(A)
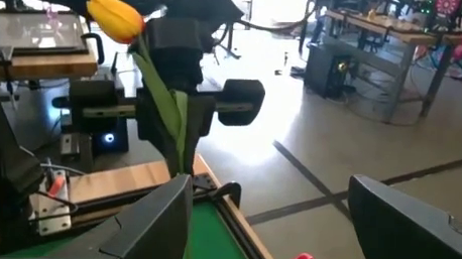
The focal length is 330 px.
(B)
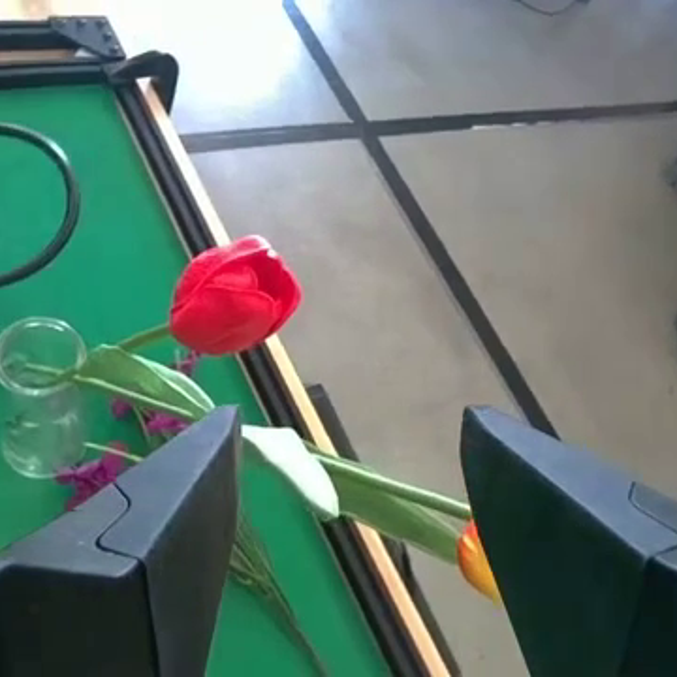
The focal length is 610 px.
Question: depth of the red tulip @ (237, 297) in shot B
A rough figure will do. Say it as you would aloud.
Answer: eighteen centimetres

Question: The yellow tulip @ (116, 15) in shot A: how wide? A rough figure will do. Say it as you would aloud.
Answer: three centimetres

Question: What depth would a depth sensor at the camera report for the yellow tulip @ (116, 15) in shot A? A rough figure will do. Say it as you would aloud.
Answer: twenty-six centimetres

